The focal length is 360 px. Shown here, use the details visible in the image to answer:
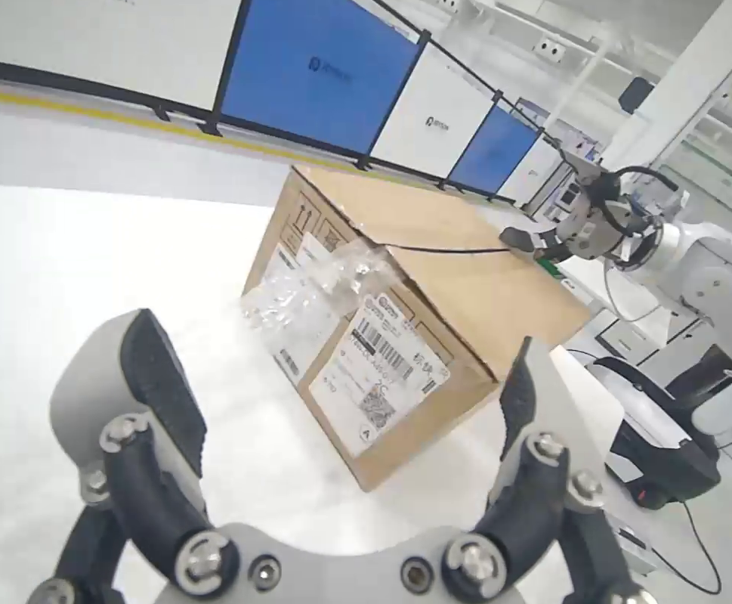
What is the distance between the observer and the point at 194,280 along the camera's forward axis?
386 mm

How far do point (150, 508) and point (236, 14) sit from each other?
8.596 feet

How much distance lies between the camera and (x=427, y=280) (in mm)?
260

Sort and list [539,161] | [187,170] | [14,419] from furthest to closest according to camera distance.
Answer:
[539,161] → [187,170] → [14,419]

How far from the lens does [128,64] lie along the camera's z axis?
1.83 metres

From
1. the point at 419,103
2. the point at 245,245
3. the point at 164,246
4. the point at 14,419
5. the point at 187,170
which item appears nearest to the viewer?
the point at 14,419

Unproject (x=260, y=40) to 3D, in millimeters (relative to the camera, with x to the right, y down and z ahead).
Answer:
(-636, -1575, 2147)

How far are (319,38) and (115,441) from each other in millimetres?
2876

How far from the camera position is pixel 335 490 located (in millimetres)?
292

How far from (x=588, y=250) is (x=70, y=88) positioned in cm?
247.9

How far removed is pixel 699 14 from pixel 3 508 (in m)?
7.96

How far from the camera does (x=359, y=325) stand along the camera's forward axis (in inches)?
10.94

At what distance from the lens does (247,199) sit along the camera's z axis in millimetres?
1941

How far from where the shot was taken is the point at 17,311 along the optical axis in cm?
25.9

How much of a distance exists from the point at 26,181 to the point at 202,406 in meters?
1.56

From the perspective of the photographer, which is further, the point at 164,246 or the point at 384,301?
the point at 164,246

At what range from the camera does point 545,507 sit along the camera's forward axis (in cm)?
6.9

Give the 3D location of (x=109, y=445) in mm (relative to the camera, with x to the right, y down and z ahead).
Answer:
(-50, 28, 65)

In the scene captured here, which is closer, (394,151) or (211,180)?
(211,180)

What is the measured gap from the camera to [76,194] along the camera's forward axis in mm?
384

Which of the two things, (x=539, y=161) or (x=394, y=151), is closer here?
(x=394, y=151)

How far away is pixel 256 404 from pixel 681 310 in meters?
0.50

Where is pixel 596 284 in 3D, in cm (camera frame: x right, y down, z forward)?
(99.3, -7.4, 161.2)
